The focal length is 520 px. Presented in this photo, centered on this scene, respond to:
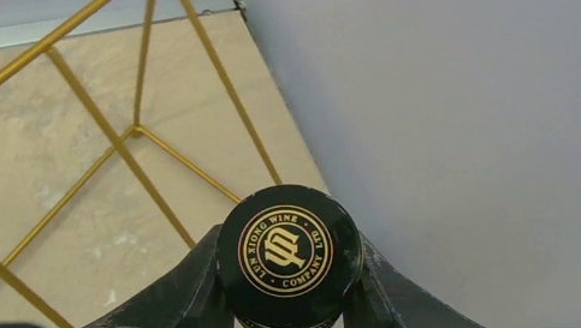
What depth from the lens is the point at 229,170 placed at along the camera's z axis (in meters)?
0.480

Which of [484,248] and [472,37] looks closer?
[472,37]

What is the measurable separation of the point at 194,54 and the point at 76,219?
7.81 inches

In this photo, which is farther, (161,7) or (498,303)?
(161,7)

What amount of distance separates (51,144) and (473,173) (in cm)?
33.8

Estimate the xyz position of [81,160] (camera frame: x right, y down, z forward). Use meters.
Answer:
(-0.176, -0.003, 0.440)

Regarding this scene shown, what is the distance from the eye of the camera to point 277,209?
0.362ft

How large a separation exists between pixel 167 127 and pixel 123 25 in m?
0.117

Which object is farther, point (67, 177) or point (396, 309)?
point (67, 177)

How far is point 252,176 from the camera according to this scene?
0.485 metres

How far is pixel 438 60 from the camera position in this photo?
37.7 cm

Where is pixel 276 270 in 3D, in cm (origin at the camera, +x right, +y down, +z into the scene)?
(-0.3, 2.1, 10.4)

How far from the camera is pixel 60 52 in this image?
0.474 metres

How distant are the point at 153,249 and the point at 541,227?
292 mm

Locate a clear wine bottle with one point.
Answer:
[289,256]

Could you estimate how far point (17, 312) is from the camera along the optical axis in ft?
1.243

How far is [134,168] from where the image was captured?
0.452 m

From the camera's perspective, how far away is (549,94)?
30.6 cm
